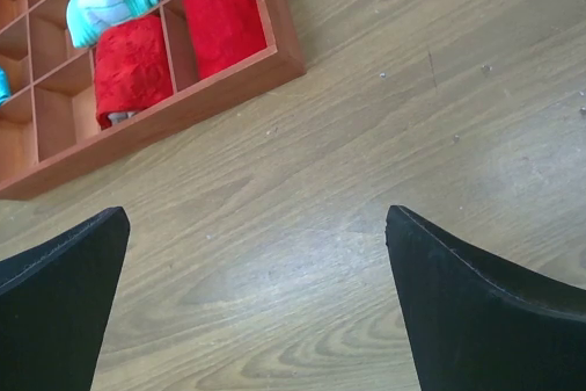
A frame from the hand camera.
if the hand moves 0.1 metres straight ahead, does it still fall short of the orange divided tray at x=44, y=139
Yes.
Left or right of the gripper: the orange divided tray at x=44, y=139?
Left.
